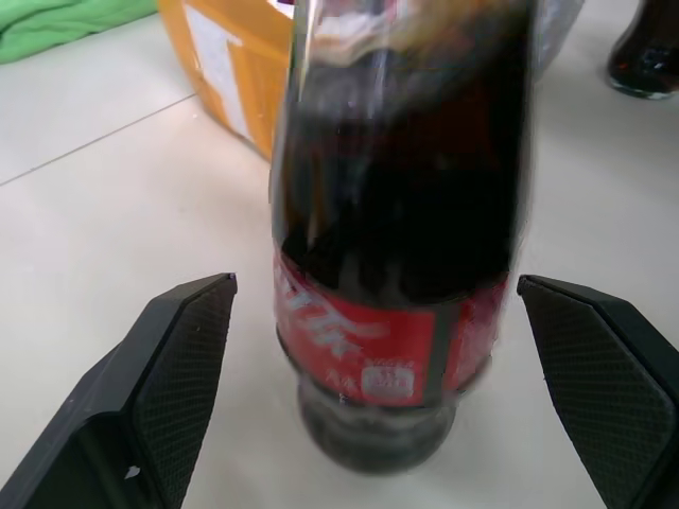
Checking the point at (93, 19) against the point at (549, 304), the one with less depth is the point at (549, 304).
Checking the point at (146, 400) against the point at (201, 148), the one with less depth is the point at (146, 400).
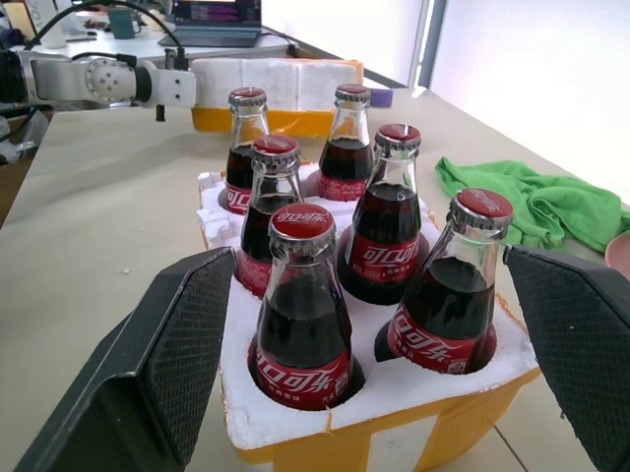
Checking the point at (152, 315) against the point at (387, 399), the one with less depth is the point at (152, 315).
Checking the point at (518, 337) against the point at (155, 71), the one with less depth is the point at (518, 337).
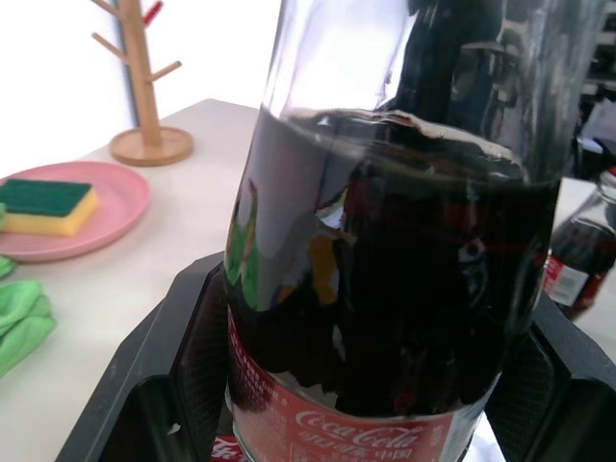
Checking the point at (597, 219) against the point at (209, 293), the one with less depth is the point at (209, 293).
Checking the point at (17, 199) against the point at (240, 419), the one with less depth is the point at (240, 419).
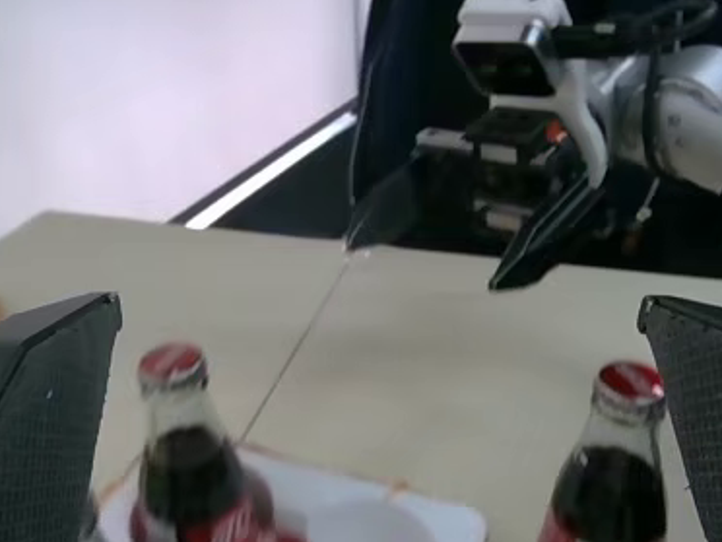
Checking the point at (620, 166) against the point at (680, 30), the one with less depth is the point at (680, 30).
